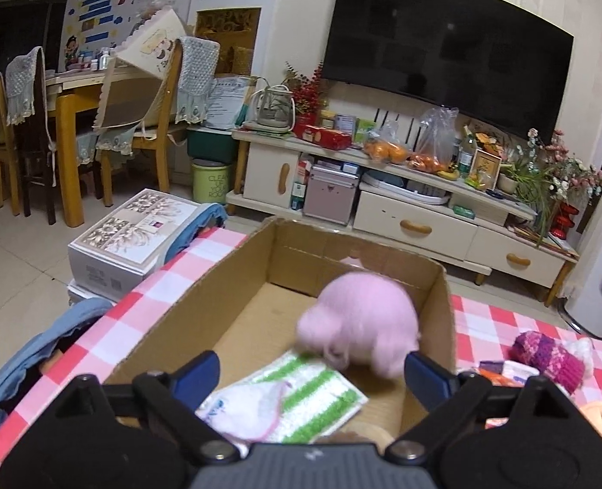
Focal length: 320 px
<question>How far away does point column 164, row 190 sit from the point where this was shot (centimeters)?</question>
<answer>The depth is 138.0 cm.</answer>
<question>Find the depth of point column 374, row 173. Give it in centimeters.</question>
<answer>I'd say 131.1 cm.</answer>
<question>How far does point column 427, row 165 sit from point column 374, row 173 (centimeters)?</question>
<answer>Best guess: 22.4 cm.</answer>
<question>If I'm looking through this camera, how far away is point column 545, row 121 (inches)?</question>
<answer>Approximately 43.8 in.</answer>
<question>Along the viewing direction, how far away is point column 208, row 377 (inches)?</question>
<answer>About 4.7 in from the camera.</answer>
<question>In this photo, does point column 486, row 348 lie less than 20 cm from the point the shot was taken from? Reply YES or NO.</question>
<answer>NO</answer>
